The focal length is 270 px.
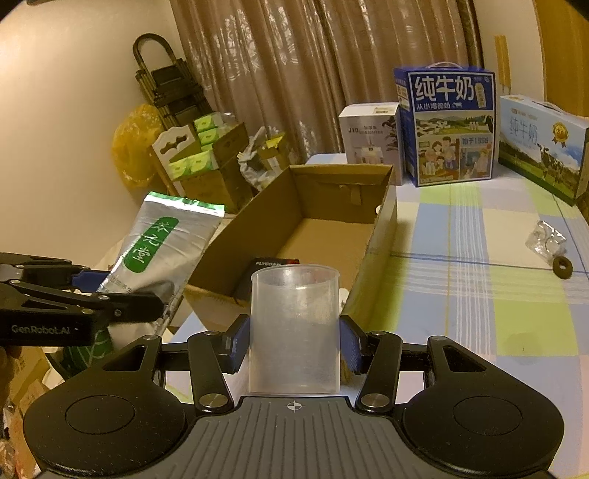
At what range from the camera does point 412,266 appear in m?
0.431

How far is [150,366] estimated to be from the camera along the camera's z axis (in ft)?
0.216

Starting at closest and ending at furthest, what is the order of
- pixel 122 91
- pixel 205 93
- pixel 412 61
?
pixel 412 61 → pixel 122 91 → pixel 205 93

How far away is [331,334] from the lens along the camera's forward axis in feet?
0.409

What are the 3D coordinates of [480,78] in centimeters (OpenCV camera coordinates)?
(40.4, -38.3, 40.2)

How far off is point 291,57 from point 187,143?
0.829 meters

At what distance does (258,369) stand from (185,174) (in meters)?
1.279

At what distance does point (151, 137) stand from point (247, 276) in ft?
4.294

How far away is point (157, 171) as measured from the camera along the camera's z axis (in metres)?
1.323

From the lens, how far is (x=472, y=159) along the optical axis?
534 mm

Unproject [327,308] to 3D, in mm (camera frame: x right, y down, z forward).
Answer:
(16, 25, 129)

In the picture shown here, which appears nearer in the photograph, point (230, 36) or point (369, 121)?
point (369, 121)

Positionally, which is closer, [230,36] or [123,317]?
[123,317]

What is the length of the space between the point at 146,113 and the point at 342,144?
1.242m

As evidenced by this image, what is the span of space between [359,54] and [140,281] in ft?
5.418

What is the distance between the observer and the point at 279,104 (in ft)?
5.367

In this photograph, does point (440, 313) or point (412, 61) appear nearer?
point (440, 313)

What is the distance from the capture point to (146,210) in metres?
0.214

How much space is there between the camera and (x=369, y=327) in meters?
0.365

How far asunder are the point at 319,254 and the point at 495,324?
329 millimetres

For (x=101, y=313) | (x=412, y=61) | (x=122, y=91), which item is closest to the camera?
(x=101, y=313)

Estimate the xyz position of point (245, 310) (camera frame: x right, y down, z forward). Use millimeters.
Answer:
(-51, 57, 276)

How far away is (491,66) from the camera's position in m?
0.804
